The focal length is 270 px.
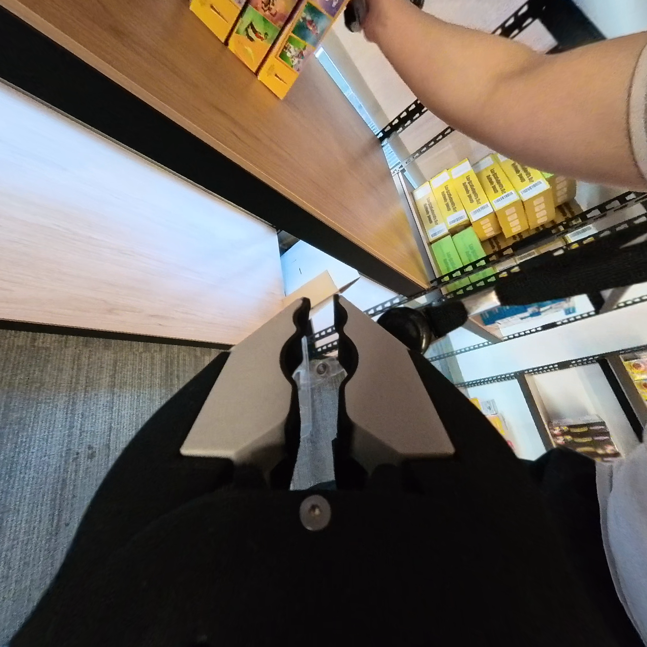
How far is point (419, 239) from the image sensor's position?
3.201 feet

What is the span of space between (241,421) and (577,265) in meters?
0.31

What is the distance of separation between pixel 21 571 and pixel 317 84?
3.754 ft

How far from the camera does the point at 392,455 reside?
0.06m

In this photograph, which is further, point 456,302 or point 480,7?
point 480,7

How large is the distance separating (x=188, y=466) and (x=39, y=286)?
0.78 m

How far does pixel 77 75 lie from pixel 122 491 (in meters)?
0.32

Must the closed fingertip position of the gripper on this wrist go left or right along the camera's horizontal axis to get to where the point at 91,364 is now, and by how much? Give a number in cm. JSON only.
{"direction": "left", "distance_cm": 57.0}

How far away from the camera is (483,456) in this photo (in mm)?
63

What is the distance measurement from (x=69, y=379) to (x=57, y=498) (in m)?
0.24

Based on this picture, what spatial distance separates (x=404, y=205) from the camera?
3.332ft

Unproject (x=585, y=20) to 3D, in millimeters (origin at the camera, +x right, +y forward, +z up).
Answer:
(593, 614, 686)

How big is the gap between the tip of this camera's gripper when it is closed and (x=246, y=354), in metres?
0.07

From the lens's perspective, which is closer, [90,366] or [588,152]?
[588,152]

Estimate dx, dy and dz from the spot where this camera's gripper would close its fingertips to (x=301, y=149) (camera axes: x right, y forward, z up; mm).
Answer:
(-35, 281, 264)

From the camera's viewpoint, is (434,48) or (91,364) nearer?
(434,48)

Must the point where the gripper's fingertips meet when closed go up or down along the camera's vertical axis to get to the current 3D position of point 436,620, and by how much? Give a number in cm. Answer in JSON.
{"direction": "down", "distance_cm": 5.7}

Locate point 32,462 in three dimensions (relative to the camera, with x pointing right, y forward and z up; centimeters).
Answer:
(-58.2, 54.4, -27.8)

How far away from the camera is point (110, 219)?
730 mm

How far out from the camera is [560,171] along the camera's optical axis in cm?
30.8

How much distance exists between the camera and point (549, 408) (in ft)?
7.73

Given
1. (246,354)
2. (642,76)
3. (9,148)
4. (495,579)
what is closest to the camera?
(495,579)

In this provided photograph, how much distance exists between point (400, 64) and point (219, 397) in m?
0.50

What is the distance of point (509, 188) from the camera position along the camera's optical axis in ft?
2.85

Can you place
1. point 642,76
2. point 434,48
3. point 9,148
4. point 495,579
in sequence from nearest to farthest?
point 495,579 < point 642,76 < point 434,48 < point 9,148

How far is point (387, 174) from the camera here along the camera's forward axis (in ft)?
2.79

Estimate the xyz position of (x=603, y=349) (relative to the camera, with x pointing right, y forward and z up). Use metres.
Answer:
(2.274, 2.205, -0.215)
